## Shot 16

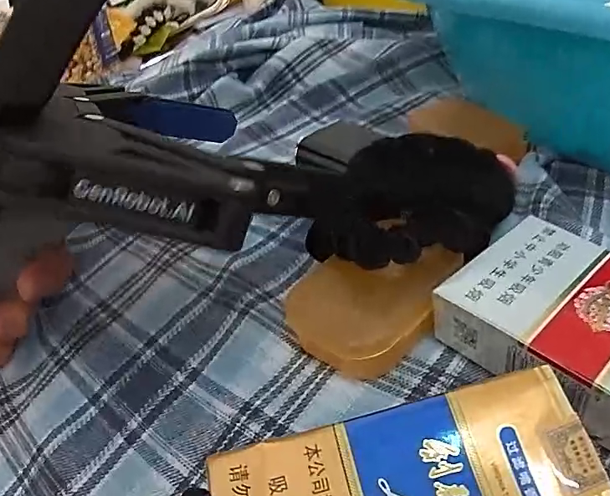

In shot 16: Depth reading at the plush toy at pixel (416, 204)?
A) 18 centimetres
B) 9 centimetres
A)

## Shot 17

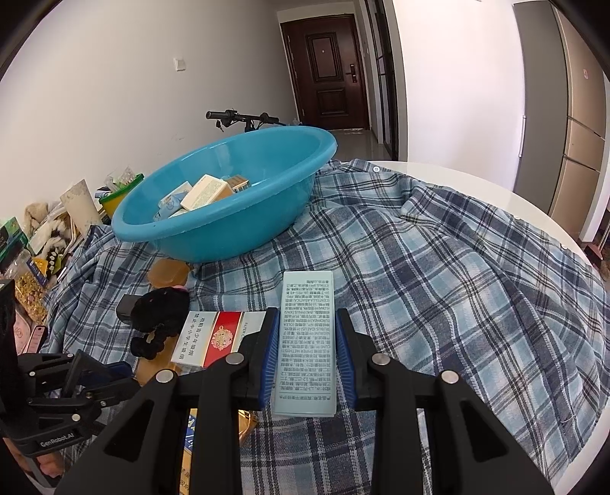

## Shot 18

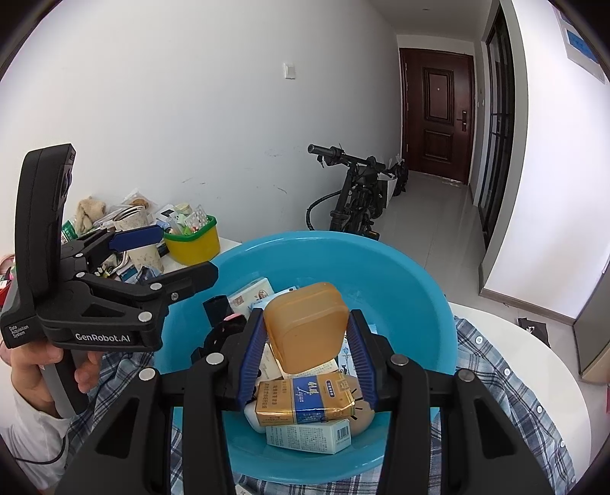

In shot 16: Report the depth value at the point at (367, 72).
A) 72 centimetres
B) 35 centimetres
B)

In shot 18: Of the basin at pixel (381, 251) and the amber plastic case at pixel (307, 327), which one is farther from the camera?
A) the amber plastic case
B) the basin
B)

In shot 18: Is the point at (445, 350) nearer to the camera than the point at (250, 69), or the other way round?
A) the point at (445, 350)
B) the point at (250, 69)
A)

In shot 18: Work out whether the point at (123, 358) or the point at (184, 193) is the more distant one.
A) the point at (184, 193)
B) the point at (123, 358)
A)

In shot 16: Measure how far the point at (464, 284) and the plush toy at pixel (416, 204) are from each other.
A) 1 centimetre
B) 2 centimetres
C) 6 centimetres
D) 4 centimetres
D)

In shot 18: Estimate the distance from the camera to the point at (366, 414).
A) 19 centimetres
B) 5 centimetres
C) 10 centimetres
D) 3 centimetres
A)

